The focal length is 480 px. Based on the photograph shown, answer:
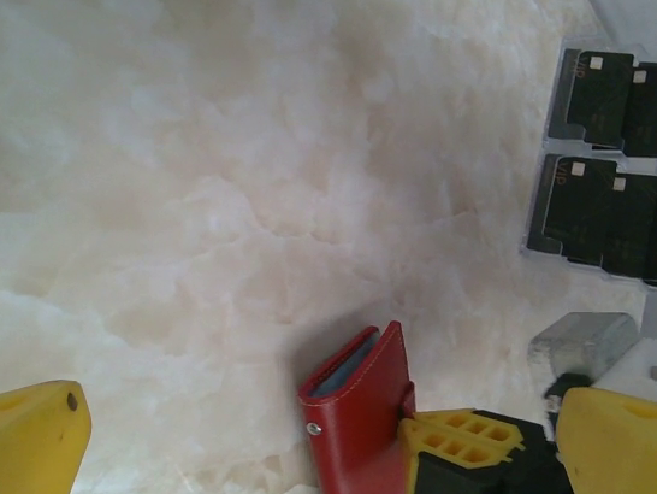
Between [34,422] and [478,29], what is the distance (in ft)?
1.11

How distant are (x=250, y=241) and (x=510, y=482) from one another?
0.14 metres

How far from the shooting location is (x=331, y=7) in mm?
232

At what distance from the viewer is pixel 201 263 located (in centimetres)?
19.7

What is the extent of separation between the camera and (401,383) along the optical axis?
0.858 feet

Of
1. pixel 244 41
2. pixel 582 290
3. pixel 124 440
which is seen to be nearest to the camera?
pixel 124 440

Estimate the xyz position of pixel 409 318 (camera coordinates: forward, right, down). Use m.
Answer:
(0.296, 0.050, 0.044)

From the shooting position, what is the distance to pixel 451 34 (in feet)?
0.99

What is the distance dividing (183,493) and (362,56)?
0.23 metres

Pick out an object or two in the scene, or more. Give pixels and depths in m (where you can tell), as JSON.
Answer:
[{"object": "credit cards", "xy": [631, 225], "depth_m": 0.372}, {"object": "clear rack", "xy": [544, 200]}]

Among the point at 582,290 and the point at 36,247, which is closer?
the point at 36,247

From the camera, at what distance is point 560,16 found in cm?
40.7

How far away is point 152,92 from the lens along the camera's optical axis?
0.578ft

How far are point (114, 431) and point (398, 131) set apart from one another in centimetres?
20.7

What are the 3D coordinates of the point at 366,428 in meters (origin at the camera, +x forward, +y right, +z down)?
(0.231, 0.018, 0.088)

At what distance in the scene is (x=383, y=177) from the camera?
0.27 meters

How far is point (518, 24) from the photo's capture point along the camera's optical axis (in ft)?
1.18

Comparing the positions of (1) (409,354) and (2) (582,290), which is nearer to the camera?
(1) (409,354)
